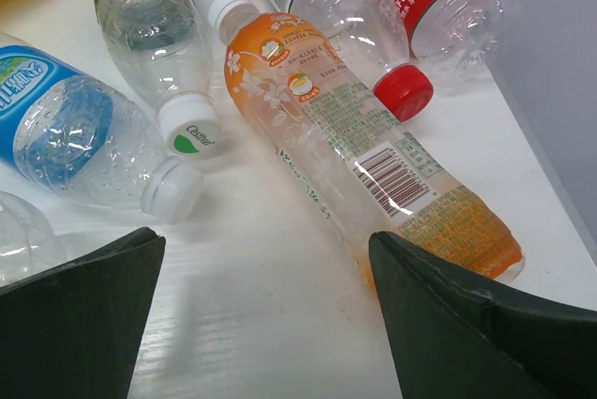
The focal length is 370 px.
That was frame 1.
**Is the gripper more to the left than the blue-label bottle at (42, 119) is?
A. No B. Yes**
A.

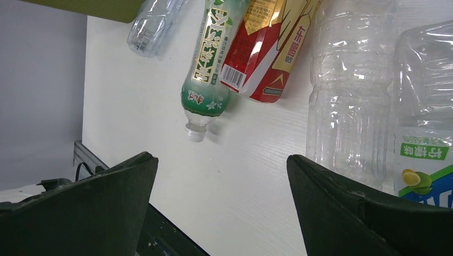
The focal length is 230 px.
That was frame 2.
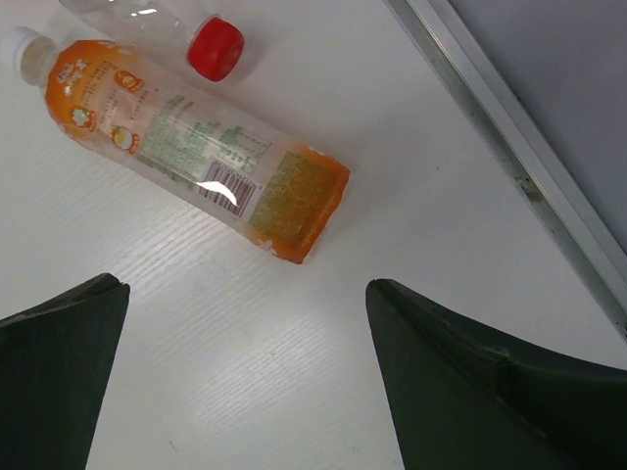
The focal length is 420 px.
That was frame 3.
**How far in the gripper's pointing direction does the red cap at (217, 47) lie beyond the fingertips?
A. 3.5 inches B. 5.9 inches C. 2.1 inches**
B.

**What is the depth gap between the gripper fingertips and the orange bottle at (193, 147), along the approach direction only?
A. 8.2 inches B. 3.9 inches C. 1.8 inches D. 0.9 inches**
B.

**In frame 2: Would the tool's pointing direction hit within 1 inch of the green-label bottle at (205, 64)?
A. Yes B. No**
B.

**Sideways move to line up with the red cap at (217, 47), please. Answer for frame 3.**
0.7 inches left.

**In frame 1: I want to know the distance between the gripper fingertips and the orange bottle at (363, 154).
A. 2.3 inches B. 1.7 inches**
A.

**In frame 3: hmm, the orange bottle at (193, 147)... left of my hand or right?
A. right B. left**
B.

